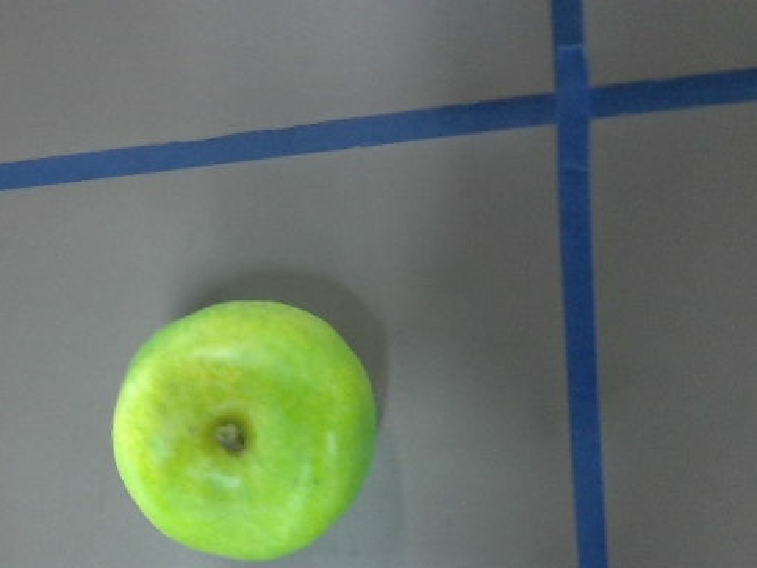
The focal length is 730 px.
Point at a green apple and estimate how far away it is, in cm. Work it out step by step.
Pixel: (246, 413)
Endpoints: (119, 396), (370, 459)
Apparent size = √((370 − 119)² + (459 − 396)²) = 259 px
Actual size ≈ 7.6 cm
Distance from the camera = focal length × actual size / apparent size = 730 × 7.6 / 259 = 21.4 cm
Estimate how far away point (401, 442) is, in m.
0.26
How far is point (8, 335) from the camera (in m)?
0.28
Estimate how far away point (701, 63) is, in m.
0.23
